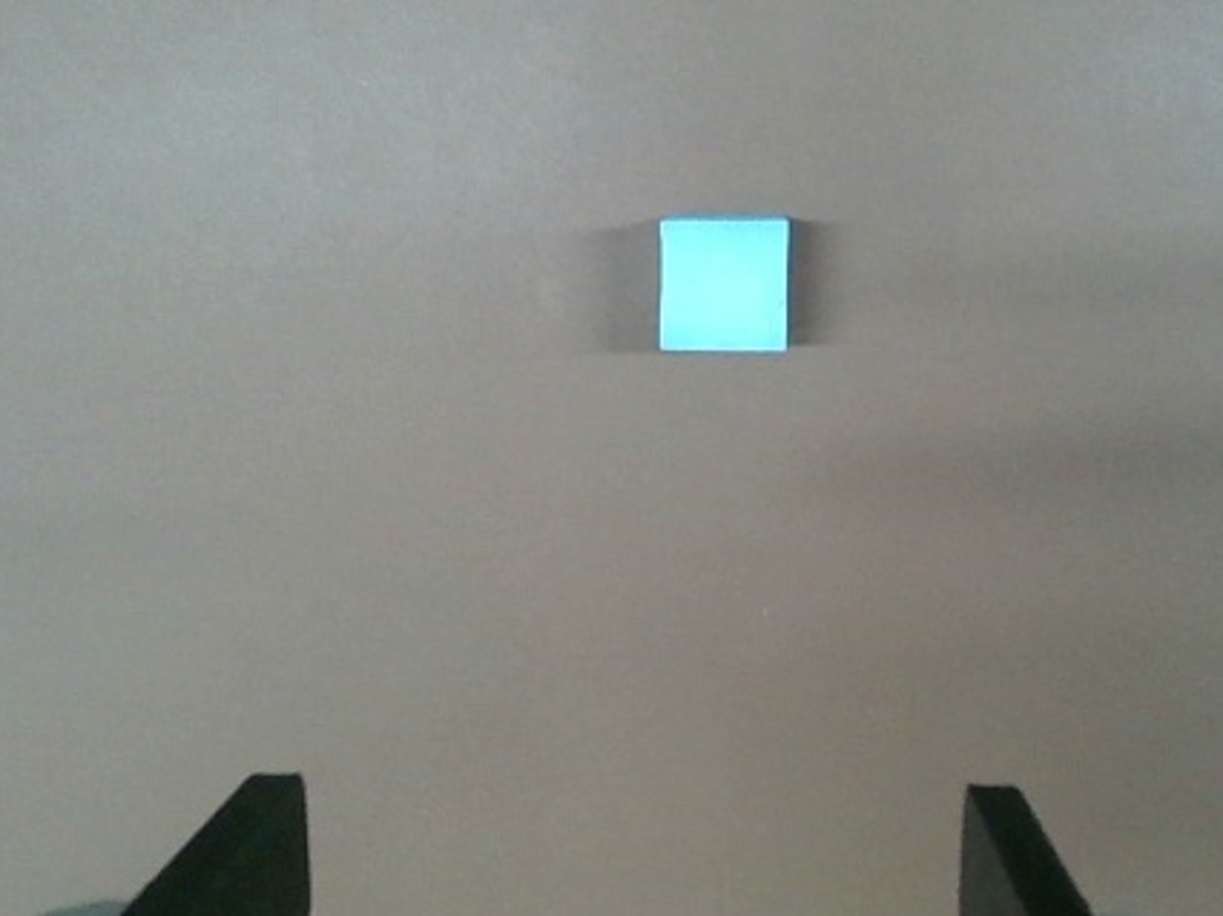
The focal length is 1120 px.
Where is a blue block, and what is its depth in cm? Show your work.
Location: (719, 265)
Edge pixels: (726, 219), (726, 351)
Apparent size = 351 - 219 = 132 px
Real size ~ 6.4 cm
Distance = focal length * real size / apparent size = 1120 * 6.4 / 132 = 54.3 cm
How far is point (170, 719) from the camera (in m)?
0.63
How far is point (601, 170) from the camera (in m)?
0.57
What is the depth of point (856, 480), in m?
0.59
